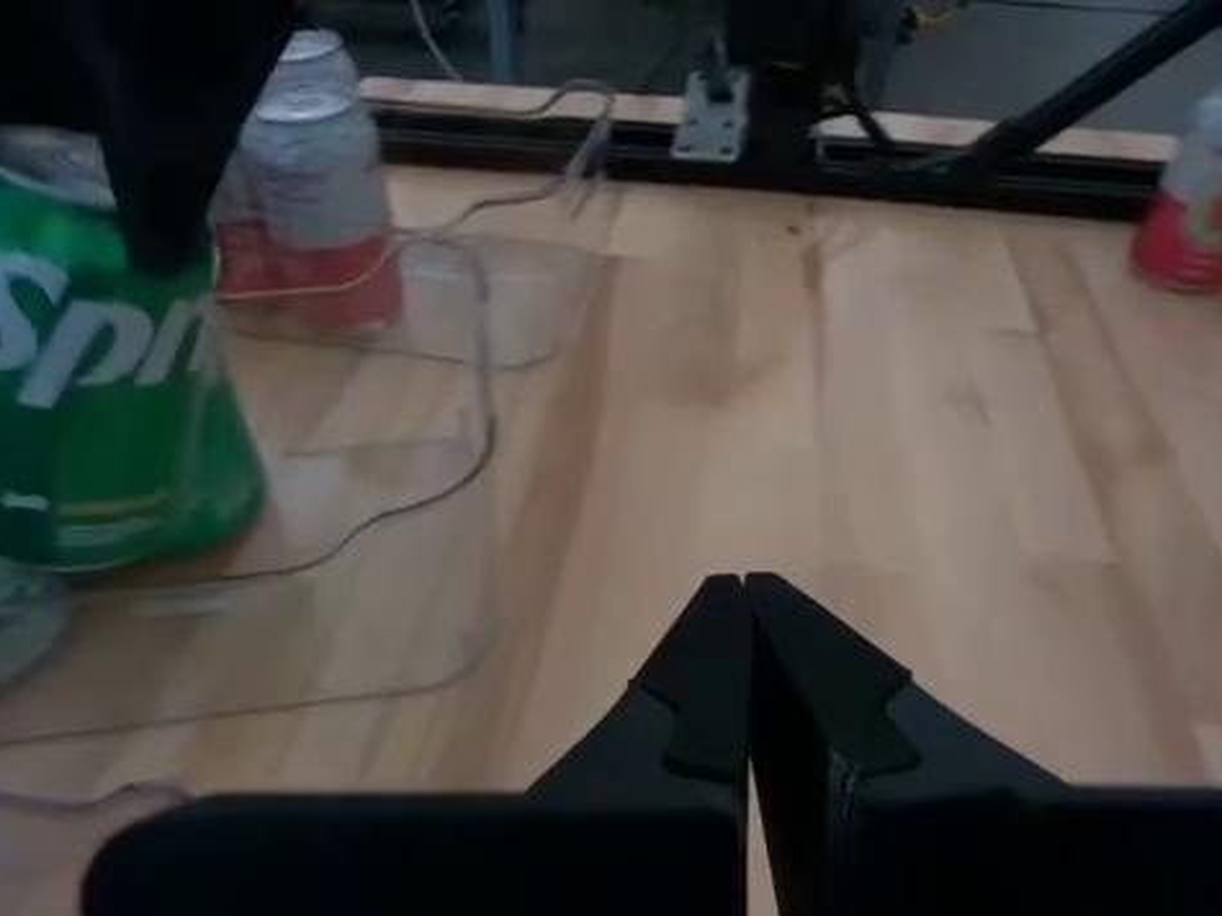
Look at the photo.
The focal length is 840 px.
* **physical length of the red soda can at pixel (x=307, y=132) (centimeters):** 12.7
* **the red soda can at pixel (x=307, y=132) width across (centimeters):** 6.4
